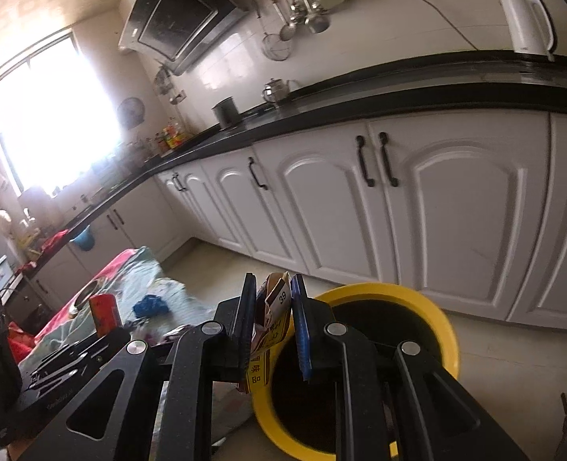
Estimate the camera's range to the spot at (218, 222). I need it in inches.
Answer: 52.1 in.
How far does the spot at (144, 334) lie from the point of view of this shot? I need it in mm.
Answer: 340 mm.
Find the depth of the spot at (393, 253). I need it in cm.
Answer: 64.0 cm.
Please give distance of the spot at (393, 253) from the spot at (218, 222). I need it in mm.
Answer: 964 mm.
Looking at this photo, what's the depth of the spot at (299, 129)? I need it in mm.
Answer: 566 mm.
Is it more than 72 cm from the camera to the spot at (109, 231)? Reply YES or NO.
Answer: YES.
